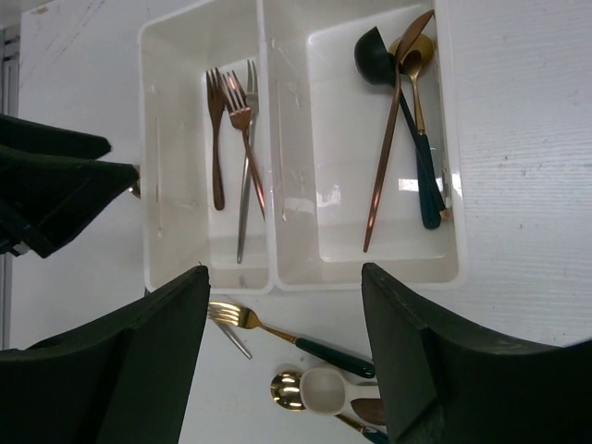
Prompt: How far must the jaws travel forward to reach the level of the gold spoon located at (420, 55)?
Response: 23.7 cm

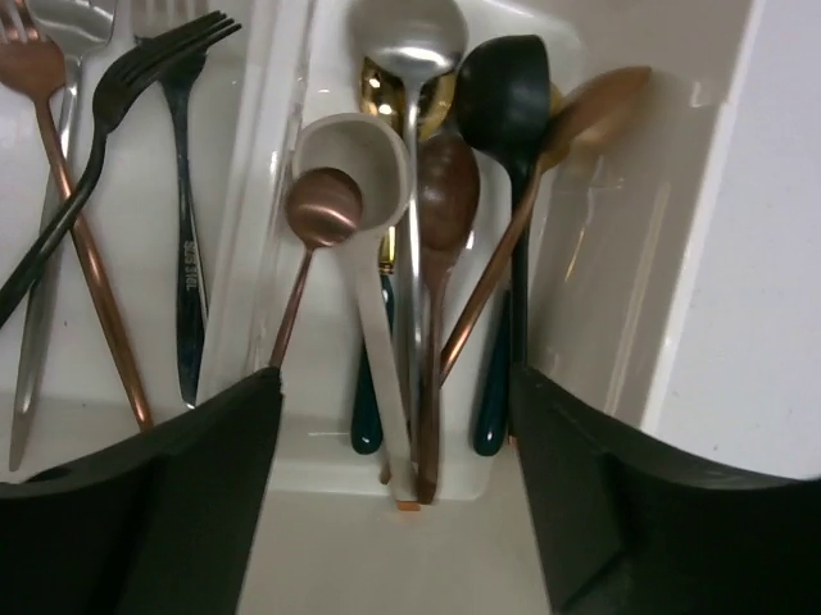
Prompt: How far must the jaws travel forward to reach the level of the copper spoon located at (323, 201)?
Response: 7.0 cm

